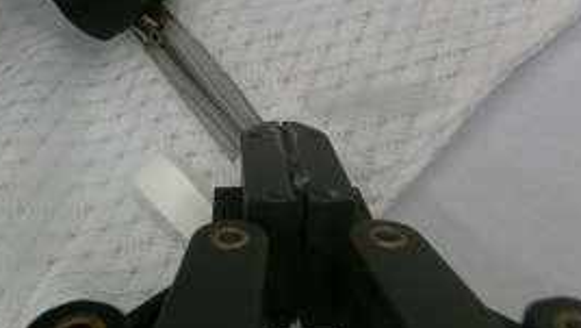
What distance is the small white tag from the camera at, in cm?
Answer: Somewhere near 10.0 cm.
